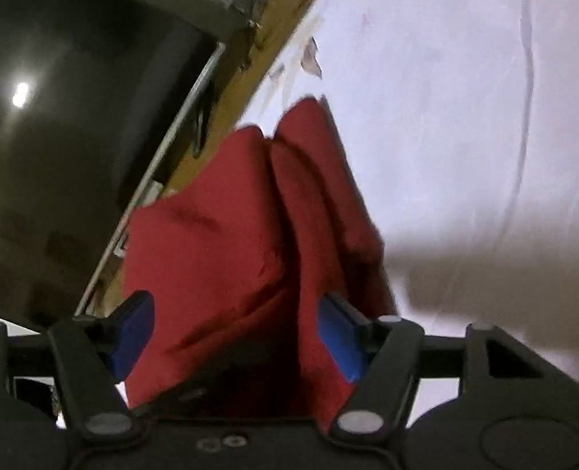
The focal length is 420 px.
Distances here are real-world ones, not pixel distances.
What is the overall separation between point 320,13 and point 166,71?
56.4 centimetres

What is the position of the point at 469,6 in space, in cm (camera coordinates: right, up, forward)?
(10.6, 12.4, 19.8)

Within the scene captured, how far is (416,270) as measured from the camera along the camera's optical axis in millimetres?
182

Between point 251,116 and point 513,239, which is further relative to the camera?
point 251,116

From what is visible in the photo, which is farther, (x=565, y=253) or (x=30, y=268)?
(x=30, y=268)

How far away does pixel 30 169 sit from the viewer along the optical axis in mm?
908

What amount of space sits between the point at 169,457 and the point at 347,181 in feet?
0.699

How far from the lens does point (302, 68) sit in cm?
35.9

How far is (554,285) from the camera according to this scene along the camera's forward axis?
124 mm

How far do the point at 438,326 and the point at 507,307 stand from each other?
1.23 inches

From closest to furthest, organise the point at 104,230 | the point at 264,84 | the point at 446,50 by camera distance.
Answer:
the point at 446,50 → the point at 264,84 → the point at 104,230

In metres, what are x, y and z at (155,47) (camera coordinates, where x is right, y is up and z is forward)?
(-0.274, 0.390, 0.789)

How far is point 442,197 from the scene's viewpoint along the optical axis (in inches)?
7.21

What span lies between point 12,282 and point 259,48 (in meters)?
1.053

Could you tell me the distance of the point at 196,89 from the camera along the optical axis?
86.9 centimetres

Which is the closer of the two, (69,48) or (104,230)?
(69,48)

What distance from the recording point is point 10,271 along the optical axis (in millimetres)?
1119

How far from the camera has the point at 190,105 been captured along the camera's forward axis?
894mm

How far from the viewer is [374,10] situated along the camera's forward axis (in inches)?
11.31

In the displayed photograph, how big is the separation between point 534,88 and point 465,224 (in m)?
0.067

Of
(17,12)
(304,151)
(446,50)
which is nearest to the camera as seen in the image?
(446,50)

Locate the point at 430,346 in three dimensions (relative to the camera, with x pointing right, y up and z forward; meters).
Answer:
(0.033, -0.026, 0.092)

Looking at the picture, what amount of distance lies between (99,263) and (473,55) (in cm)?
118.9
